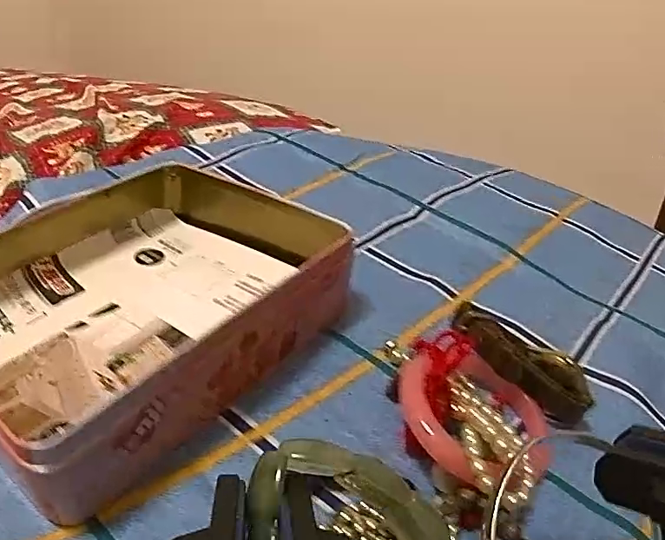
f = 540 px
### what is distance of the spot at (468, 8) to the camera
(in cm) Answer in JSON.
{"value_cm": 122.9}

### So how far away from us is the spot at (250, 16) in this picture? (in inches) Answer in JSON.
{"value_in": 62.8}

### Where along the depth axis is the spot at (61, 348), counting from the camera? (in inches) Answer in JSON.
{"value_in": 9.6}

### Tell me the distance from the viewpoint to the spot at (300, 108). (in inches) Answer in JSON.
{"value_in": 65.3}

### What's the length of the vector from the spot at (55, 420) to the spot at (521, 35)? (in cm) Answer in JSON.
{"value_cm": 132.7}

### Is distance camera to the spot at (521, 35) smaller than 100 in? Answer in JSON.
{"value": true}

